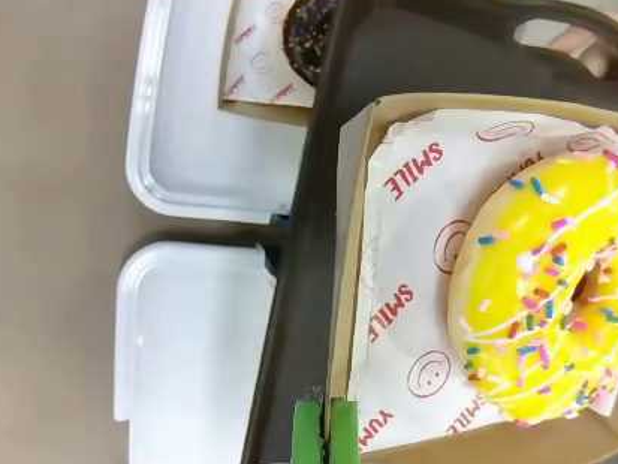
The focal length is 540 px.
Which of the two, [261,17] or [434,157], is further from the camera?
[261,17]

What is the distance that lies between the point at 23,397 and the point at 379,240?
47.3cm

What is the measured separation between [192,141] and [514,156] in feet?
1.115

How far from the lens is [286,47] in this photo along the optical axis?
433 mm

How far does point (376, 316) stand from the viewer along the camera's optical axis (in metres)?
0.153

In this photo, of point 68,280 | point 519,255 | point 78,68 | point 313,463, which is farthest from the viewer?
point 68,280

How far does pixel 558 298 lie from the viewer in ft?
0.470

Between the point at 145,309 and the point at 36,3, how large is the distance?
0.950 feet

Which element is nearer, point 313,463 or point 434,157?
point 313,463

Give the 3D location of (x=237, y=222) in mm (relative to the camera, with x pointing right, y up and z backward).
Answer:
(-64, 9, -480)

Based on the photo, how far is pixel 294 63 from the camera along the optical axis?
43.7 centimetres

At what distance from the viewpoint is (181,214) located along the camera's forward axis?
1.467ft

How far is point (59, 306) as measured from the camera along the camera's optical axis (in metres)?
0.462

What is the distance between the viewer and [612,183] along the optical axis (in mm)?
141

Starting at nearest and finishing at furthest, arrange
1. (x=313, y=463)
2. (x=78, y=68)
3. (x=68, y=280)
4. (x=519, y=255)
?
(x=313, y=463)
(x=519, y=255)
(x=78, y=68)
(x=68, y=280)

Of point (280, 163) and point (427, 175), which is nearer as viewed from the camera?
point (427, 175)

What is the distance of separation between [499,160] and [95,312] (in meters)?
0.419

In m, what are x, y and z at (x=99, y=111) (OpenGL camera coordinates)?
(-0.176, 0.105, -0.431)

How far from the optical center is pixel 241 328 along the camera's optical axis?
50.6 cm

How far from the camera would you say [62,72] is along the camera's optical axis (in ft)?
1.358

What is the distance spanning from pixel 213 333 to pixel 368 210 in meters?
0.384

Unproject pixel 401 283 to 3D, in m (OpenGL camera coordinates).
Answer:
(0.026, -0.014, -0.153)

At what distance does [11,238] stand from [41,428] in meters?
0.202
